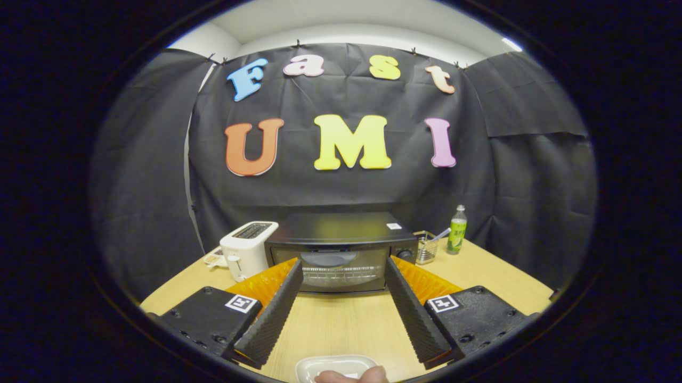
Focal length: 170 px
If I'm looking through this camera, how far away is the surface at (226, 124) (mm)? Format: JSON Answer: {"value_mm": 680}
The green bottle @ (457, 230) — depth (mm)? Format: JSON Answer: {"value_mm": 507}
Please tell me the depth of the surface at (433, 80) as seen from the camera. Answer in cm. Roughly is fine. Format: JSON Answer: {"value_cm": 72}
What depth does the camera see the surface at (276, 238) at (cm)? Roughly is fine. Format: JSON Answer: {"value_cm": 34}
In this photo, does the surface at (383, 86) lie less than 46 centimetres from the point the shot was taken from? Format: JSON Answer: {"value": false}
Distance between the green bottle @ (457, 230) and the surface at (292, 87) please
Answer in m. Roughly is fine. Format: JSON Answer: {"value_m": 1.05}
